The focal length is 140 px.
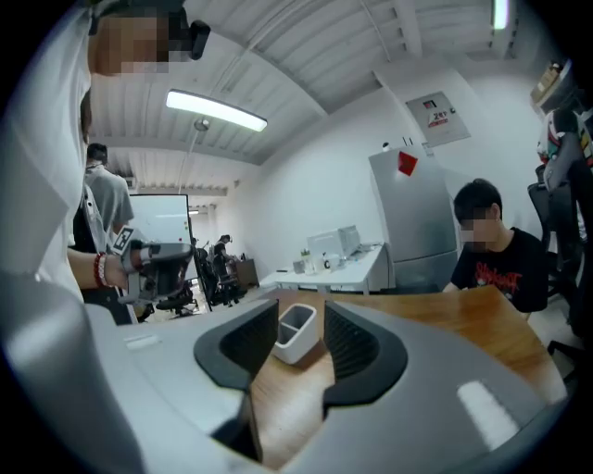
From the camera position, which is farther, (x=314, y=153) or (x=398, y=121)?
(x=314, y=153)

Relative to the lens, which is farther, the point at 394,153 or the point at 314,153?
the point at 314,153

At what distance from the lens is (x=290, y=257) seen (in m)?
2.51

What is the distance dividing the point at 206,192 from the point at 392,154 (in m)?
4.39

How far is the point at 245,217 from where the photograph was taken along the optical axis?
3.40m

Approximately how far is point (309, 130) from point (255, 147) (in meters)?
1.16

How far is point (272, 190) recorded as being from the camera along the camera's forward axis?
264.7cm

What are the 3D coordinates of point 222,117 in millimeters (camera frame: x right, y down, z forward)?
(-865, -1336, 1193)

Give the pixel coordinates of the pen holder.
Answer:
[294,331]

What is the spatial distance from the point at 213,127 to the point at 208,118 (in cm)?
21.0

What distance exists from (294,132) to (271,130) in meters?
0.40

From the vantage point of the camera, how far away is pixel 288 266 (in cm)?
256.6

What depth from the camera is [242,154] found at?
8.300 feet

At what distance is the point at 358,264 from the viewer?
2.852 ft

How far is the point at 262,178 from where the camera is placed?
2.83 meters

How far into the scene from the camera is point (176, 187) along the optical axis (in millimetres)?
2902

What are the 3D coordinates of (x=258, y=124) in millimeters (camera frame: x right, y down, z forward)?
(-506, -1394, 1467)

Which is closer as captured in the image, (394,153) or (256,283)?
(394,153)
